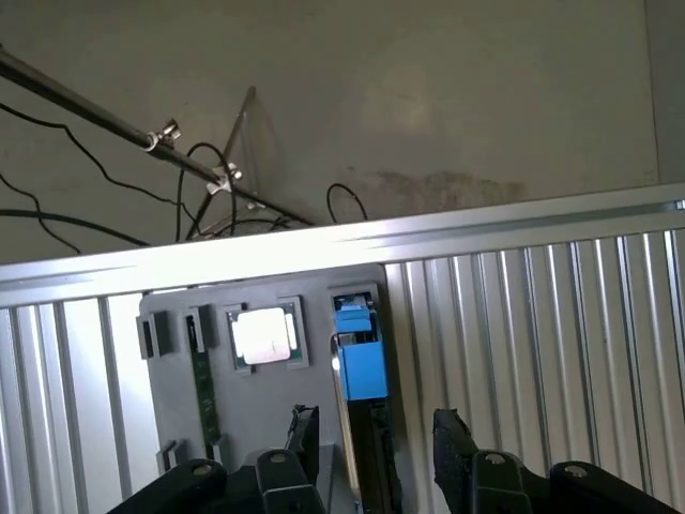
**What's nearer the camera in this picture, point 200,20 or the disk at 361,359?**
the disk at 361,359

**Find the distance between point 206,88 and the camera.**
47.8 in

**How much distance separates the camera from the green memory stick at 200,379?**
13.1 in

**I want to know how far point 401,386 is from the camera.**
13.9 in

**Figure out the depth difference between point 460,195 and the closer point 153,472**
32.8 in

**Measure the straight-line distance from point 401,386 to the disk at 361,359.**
6.8 in

